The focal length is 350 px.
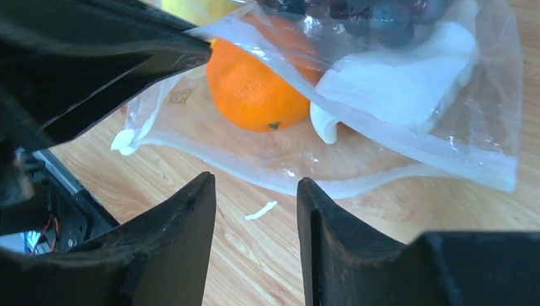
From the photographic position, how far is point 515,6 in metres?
0.19

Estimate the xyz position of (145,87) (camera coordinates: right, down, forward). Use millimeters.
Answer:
(-56, -29, 157)

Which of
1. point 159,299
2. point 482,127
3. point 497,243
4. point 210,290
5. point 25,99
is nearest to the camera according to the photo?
point 497,243

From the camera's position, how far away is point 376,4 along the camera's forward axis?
17.9cm

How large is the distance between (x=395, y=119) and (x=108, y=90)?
128 millimetres

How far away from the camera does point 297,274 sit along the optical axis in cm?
26.2

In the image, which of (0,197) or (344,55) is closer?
(0,197)

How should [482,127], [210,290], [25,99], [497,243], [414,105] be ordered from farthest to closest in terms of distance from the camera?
[210,290], [482,127], [414,105], [25,99], [497,243]

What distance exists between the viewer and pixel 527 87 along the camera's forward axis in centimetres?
18.4

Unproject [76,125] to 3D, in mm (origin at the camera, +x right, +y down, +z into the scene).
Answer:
(-79, -11, 142)

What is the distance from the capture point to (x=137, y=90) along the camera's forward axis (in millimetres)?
155

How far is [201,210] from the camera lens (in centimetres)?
11.7

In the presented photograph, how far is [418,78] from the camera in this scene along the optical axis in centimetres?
17.1

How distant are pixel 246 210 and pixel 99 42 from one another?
205 millimetres

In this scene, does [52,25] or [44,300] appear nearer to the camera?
[44,300]

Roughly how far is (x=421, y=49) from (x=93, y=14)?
0.506ft

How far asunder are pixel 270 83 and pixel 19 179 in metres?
0.13

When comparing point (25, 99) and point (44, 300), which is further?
point (25, 99)

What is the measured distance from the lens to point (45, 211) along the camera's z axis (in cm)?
44.2

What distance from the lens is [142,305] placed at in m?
0.07

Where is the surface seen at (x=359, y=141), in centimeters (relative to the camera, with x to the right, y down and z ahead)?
(6.0, -0.8, 23.6)

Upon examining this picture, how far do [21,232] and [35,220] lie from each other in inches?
0.82

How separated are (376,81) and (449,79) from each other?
3.4 cm
